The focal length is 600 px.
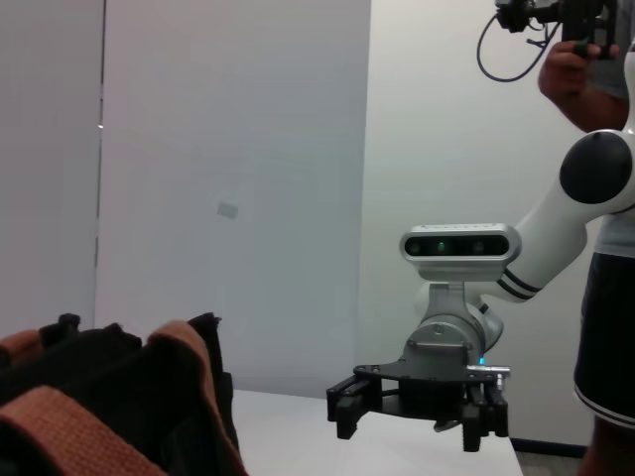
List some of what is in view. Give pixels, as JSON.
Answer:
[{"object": "bag", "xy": [120, 398]}, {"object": "person", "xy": [604, 297]}]

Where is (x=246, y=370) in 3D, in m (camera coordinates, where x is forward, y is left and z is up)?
(0.808, 0.086, -0.174)

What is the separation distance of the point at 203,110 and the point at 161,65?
80mm

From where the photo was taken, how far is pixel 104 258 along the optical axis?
817 millimetres

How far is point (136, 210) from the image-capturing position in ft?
2.65

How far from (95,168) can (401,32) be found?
128.9cm

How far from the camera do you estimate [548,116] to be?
177.2cm

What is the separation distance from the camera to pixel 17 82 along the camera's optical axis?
2.177ft

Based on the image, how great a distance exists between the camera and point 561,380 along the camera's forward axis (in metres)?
1.92

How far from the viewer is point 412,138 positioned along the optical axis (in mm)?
1810

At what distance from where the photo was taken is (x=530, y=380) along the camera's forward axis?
1.93 meters

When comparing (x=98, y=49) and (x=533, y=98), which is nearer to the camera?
(x=98, y=49)

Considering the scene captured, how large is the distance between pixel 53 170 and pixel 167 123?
15.5 cm

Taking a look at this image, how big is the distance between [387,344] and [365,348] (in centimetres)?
6.7

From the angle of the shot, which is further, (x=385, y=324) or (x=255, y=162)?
(x=385, y=324)

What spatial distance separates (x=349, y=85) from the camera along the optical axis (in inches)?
30.96

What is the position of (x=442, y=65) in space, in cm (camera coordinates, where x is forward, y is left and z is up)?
(181.8, -39.2, 52.3)

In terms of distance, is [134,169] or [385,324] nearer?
[134,169]
